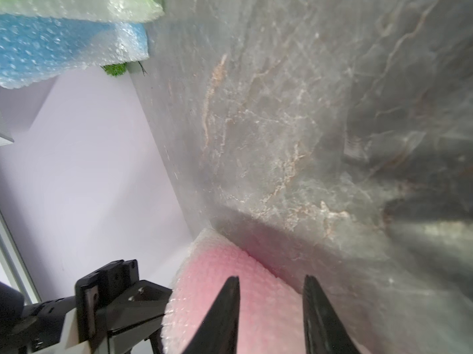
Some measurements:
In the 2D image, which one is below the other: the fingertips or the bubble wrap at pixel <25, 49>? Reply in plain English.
In the 2D image, the fingertips are below the bubble wrap at pixel <25, 49>.
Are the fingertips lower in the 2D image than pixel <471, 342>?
No.
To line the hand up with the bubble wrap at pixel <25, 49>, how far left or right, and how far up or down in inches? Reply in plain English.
Relative to where the gripper currently aims, the bubble wrap at pixel <25, 49> lies 10.5 inches left and 3.3 inches up.
